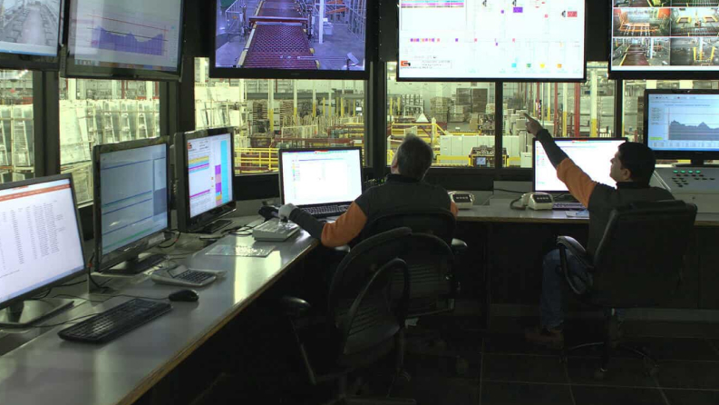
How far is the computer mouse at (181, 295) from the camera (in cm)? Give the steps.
Endpoints: (168, 296), (198, 297)
Real span ≈ 10.6 cm
Span in the image = √((198 - 168)² + (297 - 296)²) = 30 px
Focal length ≈ 660 px
Depth = focal length × real span / span in the image = 660 × 10.6 / 30 = 233.2 cm
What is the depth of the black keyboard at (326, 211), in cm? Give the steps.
Endpoints: (298, 207), (348, 205)
Real span ≈ 30.6 cm
Span in the image = √((348 - 298)² + (207 - 205)²) = 50 px
Depth = focal length × real span / span in the image = 660 × 30.6 / 50 = 403.9 cm
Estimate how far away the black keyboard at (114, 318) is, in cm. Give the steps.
Endpoints: (72, 342), (166, 300)
Real span ≈ 31.6 cm
Span in the image = √((166 - 72)² + (342 - 300)²) = 103 px
Depth = focal length × real span / span in the image = 660 × 31.6 / 103 = 202.5 cm
